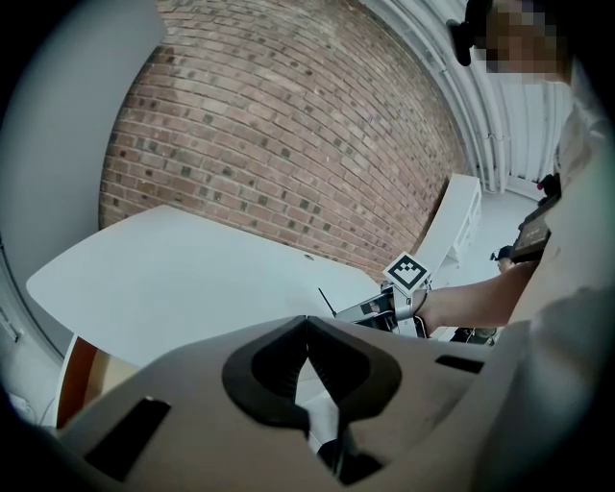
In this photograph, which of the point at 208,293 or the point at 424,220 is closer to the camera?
the point at 208,293

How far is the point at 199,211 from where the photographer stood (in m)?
0.560

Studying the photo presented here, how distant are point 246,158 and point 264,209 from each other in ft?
0.787

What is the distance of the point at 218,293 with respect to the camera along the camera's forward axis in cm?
28.1

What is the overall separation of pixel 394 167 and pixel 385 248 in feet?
1.933

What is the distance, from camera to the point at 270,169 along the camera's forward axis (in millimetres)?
591

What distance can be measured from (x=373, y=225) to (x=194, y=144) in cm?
106.1

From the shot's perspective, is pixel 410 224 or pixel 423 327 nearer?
pixel 423 327

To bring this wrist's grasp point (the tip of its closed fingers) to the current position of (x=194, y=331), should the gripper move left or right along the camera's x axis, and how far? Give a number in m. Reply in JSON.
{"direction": "left", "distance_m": 0.187}

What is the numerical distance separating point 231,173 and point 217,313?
55.4cm

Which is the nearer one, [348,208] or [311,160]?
[311,160]

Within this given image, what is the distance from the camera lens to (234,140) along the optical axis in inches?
19.37

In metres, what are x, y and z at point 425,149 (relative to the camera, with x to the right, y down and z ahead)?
(0.912, -0.728, 0.796)

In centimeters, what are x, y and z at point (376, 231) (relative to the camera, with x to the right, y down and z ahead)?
(48.9, -9.6, 94.0)

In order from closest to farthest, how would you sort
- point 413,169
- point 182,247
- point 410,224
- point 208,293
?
point 208,293
point 182,247
point 413,169
point 410,224

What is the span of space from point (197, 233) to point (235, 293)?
0.298 meters

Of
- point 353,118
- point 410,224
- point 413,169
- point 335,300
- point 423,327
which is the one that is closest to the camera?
point 423,327

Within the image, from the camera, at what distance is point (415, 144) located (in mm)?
755

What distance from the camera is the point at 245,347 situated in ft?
0.184

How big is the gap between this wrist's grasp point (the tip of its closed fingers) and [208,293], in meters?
0.267

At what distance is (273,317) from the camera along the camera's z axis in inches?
11.63

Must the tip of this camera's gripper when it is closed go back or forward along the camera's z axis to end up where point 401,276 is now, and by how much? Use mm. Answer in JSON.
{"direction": "forward", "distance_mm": 117}

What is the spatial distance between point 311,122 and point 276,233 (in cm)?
56.0

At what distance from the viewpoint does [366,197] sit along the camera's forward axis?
0.805 m

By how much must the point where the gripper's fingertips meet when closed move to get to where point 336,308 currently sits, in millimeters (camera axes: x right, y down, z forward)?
(91, 147, 317)

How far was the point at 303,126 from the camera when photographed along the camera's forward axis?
1.796ft

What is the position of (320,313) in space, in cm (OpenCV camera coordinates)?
(4.2, 18.8, 37.3)
